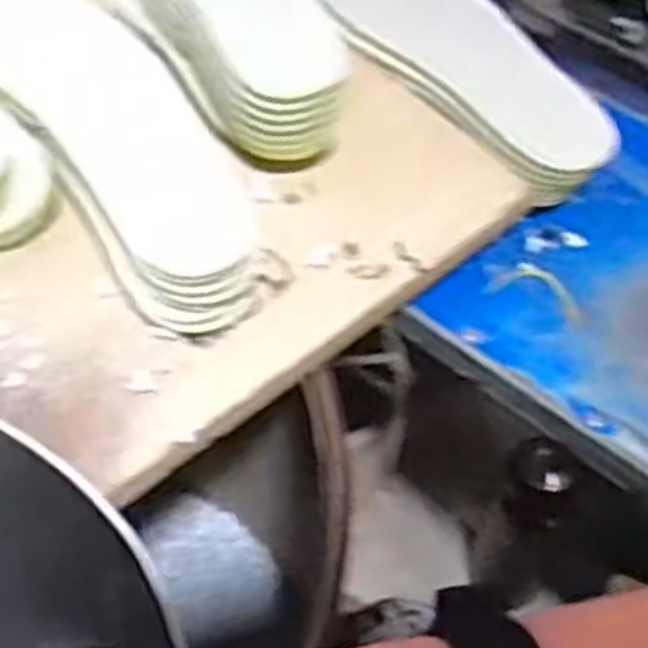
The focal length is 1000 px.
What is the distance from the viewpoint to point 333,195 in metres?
0.596

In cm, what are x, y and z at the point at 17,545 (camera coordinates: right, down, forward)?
(-14.1, 10.1, 46.2)

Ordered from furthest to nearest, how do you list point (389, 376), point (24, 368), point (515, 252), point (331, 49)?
point (389, 376) → point (515, 252) → point (331, 49) → point (24, 368)

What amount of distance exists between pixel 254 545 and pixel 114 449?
0.480m

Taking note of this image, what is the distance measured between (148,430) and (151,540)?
20.16 inches

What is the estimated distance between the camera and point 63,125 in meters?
0.569

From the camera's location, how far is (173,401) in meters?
0.506

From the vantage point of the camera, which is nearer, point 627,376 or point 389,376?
point 627,376

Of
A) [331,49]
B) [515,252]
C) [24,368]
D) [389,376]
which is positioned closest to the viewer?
[24,368]

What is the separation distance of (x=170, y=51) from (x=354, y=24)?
0.133m

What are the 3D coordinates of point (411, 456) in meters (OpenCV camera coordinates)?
(0.099, 0.149, 1.128)

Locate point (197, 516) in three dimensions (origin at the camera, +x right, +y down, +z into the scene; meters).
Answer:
(-0.125, 0.189, 0.987)

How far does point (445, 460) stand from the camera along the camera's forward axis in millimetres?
1109

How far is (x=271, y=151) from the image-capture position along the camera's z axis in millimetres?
578

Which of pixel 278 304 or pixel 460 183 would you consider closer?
pixel 278 304

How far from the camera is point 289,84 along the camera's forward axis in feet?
1.866

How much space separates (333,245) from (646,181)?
248mm

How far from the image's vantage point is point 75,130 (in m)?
0.567

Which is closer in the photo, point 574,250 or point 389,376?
point 574,250

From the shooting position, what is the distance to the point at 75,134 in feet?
1.858

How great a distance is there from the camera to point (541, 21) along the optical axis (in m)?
0.756

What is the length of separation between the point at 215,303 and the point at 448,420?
59.0 cm

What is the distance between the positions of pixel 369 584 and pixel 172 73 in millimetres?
764
